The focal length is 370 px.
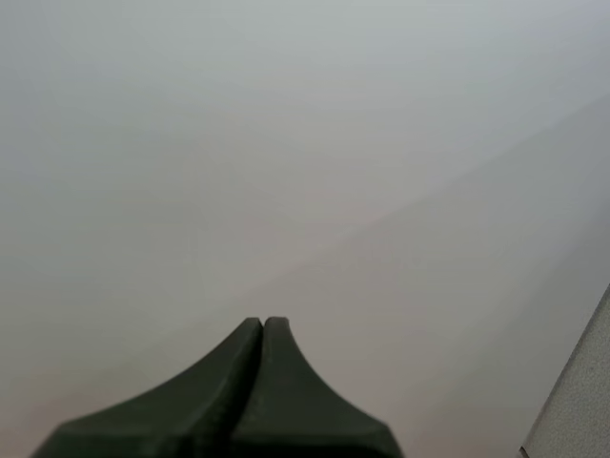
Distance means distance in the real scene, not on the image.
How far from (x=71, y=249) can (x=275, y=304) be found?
8.73 inches

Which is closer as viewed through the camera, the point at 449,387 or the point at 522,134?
the point at 522,134

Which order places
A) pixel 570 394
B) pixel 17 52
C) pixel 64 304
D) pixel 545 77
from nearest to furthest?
pixel 17 52 → pixel 545 77 → pixel 64 304 → pixel 570 394

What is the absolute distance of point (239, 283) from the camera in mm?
408

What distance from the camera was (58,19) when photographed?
28.4 cm

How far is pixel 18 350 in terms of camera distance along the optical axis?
0.436m

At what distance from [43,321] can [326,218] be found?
34.3cm

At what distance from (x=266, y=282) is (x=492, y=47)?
0.312 metres

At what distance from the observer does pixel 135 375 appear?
18.20 inches

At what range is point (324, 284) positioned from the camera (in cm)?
41.5

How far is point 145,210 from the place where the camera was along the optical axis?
1.192ft

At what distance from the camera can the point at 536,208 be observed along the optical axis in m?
0.388

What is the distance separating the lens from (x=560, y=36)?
0.316m

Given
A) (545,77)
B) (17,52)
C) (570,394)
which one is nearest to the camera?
(17,52)

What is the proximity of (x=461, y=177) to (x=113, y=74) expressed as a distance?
331 mm

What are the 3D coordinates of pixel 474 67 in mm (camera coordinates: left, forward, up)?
(-147, 322, 146)

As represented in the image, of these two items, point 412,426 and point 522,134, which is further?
point 412,426

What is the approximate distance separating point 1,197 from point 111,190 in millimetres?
103

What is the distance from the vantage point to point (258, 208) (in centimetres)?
37.0

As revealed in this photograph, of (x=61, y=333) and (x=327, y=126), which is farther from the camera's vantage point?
(x=61, y=333)

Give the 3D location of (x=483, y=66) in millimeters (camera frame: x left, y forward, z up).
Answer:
(-155, 322, 147)

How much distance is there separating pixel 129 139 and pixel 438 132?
0.285 meters

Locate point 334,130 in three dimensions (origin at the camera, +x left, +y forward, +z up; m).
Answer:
(-0.024, 0.339, 0.094)
